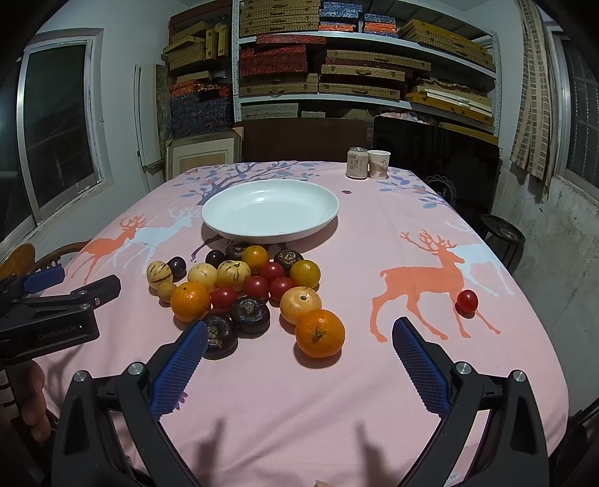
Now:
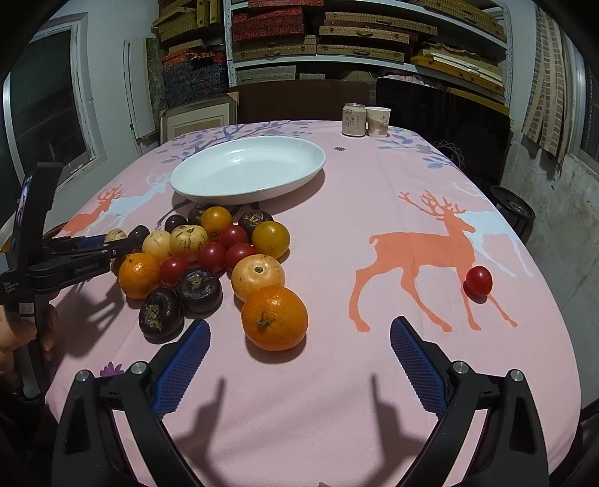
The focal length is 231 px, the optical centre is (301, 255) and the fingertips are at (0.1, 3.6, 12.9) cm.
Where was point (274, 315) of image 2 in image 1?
[325, 329]
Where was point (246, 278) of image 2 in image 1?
[294, 304]
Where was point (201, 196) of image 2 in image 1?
[234, 235]
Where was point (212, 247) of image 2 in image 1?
[257, 279]
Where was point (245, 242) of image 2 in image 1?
[285, 277]
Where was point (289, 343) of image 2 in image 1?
[333, 350]
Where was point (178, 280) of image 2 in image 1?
[231, 306]
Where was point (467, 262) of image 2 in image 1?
[457, 287]
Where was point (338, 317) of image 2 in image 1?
[362, 332]
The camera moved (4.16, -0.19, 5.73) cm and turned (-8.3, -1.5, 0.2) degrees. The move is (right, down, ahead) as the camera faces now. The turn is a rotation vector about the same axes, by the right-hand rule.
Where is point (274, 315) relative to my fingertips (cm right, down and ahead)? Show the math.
In image 1: (325, 329)
Lens distortion: small
Without the rotation = (325, 329) rotated by (8.3, 1.5, -0.2) degrees = (330, 294)
Parallax in x = 330 − 274 = 56 px
Pixels from centre = 330 − 301 = 29 px
Depth = (focal length × move right − pixels from centre × move ahead) / parallax = (231 × 4.16 − 29 × 5.73) / 56 = (960.96 − 166.17) / 56 = 794.79 / 56 = 14.2 cm
Right of the camera = (x − centre x) × depth / focal length = (274 − 301) × 14.2 / 231 = -1.7 cm
Down from the camera = (y − centre y) × depth / focal length = (315 − 255) × 14.2 / 231 = 3.7 cm
From the fingertips = (right, down, depth) − fingertips = (-1.7, 3.7, 14.2) − (0.1, 3.6, 12.9) = (-1.8, 0.1, 1.3) cm
Between the fingers? maybe
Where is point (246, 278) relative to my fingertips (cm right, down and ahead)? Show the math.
In image 1: (294, 304)
Lens distortion: small
Without the rotation = (294, 304) rotated by (8.3, 1.5, -0.2) degrees = (300, 270)
Parallax in x = 300 − 246 = 54 px
Pixels from centre = 300 − 301 = -1 px
Depth = (focal length × move right − pixels from centre × move ahead) / parallax = (231 × 4.16 − (-1) × 5.73) / 54 = (960.96 − (-5.73)) / 54 = 966.69 / 54 = 17.9 cm
Right of the camera = (x − centre x) × depth / focal length = (246 − 301) × 17.9 / 231 = -4.3 cm
Down from the camera = (y − centre y) × depth / focal length = (278 − 255) × 17.9 / 231 = 1.8 cm
From the fingertips = (right, down, depth) − fingertips = (-4.3, 1.8, 17.9) − (0.1, 3.6, 12.9) = (-4.4, -1.8, 5.0) cm
Between the fingers? no
